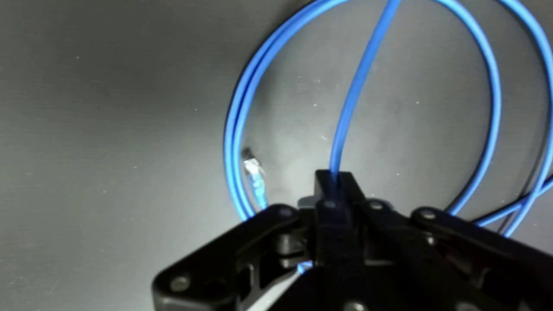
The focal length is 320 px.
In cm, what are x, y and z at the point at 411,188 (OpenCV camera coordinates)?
(12.2, 2.9, 29.3)

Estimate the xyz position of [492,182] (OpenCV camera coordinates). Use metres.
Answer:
(0.208, 0.024, 0.309)

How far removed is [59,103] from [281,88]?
0.499 feet

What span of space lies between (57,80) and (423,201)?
312 millimetres

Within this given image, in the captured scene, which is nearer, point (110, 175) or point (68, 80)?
point (68, 80)

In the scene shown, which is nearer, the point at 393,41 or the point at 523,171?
the point at 393,41

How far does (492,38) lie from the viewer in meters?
0.255

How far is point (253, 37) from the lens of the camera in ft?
0.727

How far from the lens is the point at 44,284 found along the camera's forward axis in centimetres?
26.0

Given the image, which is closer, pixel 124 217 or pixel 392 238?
pixel 392 238

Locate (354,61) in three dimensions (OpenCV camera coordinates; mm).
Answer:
(57, -73, 241)

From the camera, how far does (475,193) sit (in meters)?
0.309

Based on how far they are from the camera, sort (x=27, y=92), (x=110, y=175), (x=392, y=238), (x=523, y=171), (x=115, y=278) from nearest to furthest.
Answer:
(x=392, y=238), (x=27, y=92), (x=110, y=175), (x=115, y=278), (x=523, y=171)

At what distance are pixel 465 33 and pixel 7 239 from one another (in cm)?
38.7

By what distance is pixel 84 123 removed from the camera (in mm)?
221

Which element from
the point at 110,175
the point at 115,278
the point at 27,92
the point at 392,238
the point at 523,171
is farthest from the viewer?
the point at 523,171

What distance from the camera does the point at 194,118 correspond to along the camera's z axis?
23.4cm

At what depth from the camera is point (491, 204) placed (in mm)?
319

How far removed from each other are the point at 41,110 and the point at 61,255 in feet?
0.385

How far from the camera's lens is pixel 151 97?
0.223m

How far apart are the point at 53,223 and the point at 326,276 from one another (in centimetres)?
24.7

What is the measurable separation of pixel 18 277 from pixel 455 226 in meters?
0.314

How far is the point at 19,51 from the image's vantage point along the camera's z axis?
0.199 metres
